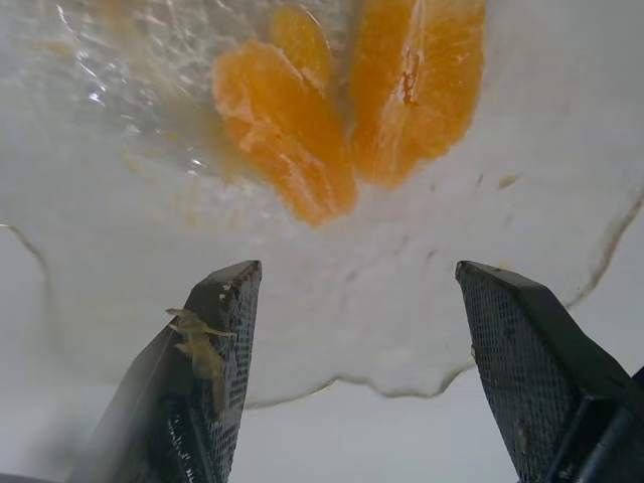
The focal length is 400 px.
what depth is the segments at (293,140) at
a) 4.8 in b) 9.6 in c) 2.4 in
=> a)
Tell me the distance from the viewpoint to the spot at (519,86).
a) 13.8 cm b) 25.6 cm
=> a)
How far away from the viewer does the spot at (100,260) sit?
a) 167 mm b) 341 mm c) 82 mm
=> a)
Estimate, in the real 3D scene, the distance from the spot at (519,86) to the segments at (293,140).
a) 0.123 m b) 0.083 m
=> b)
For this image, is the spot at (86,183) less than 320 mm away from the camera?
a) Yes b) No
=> a)
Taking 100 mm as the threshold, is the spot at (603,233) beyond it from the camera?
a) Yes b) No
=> a)
